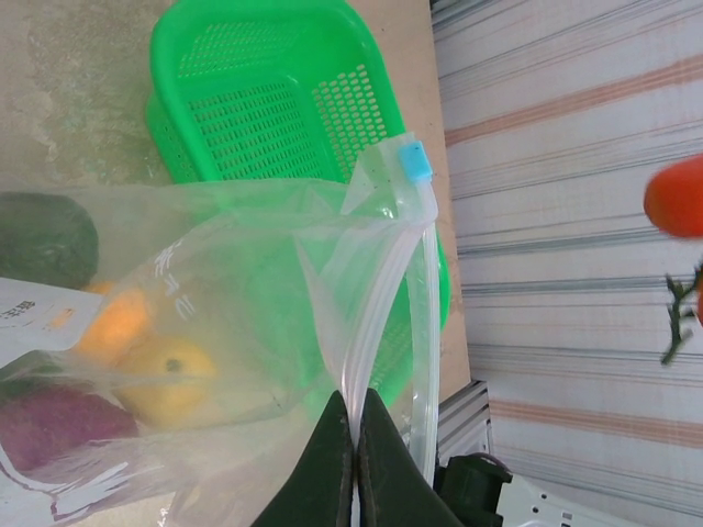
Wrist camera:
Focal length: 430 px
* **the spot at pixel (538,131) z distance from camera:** 0.724 m
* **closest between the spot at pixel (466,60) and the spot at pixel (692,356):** the spot at pixel (692,356)
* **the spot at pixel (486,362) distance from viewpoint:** 0.812 m
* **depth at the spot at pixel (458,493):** 0.485 m
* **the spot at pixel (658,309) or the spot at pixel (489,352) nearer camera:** the spot at pixel (658,309)
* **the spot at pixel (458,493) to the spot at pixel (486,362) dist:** 0.362 m
